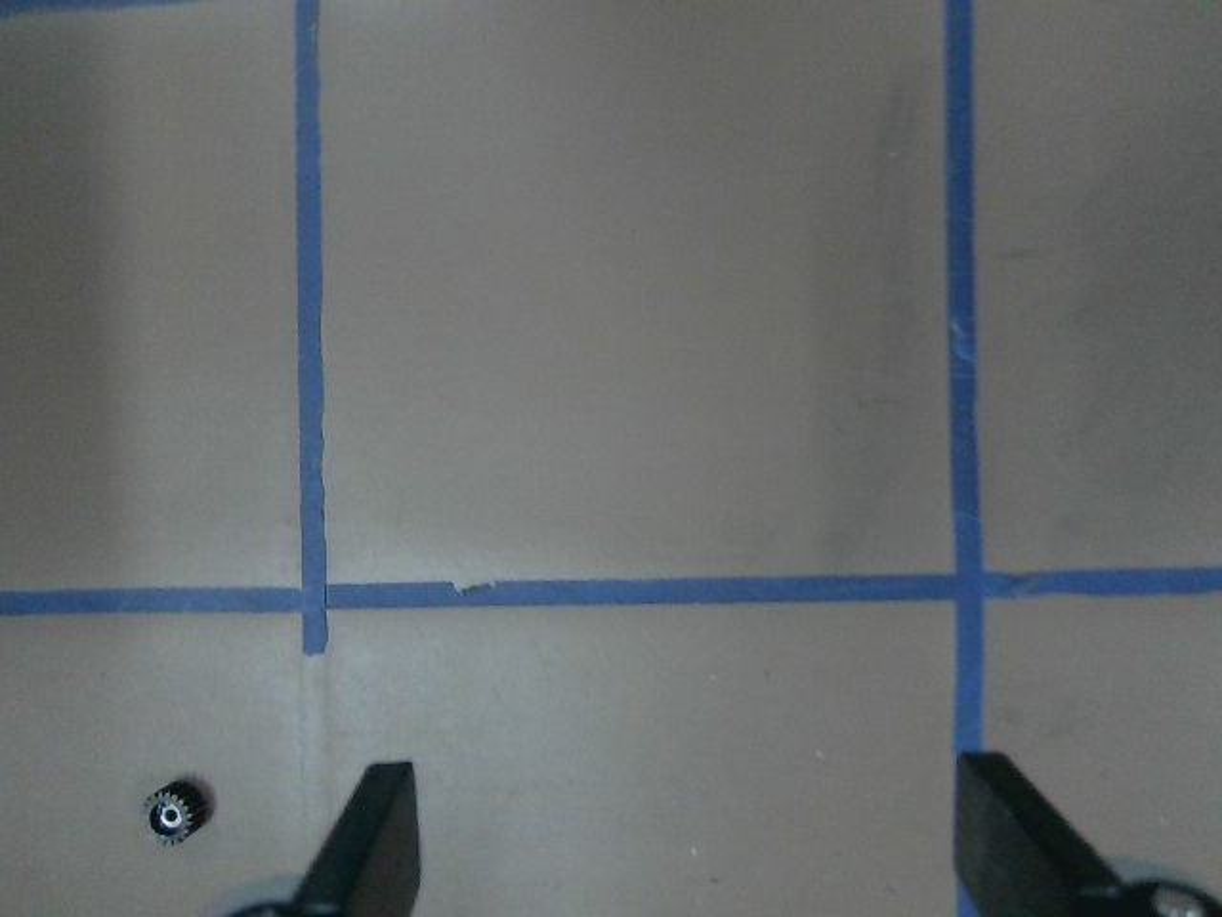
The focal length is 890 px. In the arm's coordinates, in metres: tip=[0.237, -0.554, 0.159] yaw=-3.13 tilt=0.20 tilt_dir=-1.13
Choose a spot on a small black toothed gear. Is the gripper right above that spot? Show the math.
Small black toothed gear: pixel (176, 810)
Going straight down, the gripper lands at: (688, 643)
Gap right in the image ≈ -0.201 m
Gap up in the image ≈ -0.063 m
Image right, in the arm's axes = (cos(yaw), sin(yaw)) = (cos(-3.13), sin(-3.13)) = (-1.000, -0.012)
Image up, in the arm's axes = (-sin(yaw), cos(yaw)) = (0.012, -1.000)
Move = gap right × image right + gap up × image up = -0.201 × (-1.000, -0.012) + (-0.063) × (0.012, -1.000) = (0.200, 0.065) m
Target = tip + move = (0.237, -0.554) + (0.200, 0.065) = (0.437, -0.489) m
Distance to move = √(0.200² + 0.065²) = 0.210 m
Lined up (within 0.02 m)? 0.210 ≥ 0.02, so no
